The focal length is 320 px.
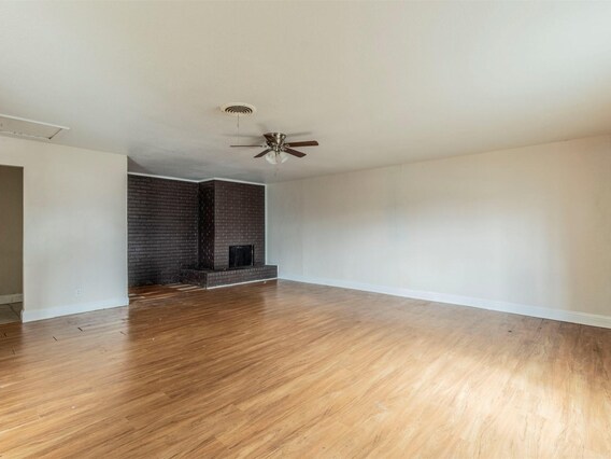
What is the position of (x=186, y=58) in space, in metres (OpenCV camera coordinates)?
(-0.85, -1.21, 2.24)

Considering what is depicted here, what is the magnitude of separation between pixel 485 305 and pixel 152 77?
5.50 m

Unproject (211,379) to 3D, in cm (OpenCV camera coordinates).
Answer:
(-81, 129, 271)

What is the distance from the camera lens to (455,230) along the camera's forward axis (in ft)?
18.1

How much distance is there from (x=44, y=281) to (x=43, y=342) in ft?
4.29

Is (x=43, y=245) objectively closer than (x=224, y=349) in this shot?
No

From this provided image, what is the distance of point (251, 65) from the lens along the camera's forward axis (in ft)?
7.65

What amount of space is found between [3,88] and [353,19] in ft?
9.82

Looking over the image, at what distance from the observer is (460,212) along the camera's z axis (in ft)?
17.9

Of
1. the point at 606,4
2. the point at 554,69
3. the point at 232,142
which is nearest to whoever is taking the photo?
the point at 606,4

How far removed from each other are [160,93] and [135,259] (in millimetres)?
5256

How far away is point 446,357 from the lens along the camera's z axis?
128 inches

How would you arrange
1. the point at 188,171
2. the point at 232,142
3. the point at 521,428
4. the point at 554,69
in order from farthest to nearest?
the point at 188,171 > the point at 232,142 > the point at 554,69 > the point at 521,428

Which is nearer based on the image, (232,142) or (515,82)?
(515,82)

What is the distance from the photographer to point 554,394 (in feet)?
8.23

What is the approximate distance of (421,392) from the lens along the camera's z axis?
252 centimetres

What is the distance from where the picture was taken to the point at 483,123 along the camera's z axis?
3.73 meters

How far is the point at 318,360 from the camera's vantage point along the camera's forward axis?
3133 millimetres

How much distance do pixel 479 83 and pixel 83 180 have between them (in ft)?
17.7

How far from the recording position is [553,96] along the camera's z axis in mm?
2982

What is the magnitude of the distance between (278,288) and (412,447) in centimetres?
523

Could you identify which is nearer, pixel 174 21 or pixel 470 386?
pixel 174 21

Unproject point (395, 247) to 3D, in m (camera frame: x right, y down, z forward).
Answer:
(1.76, 0.35, 6.24)
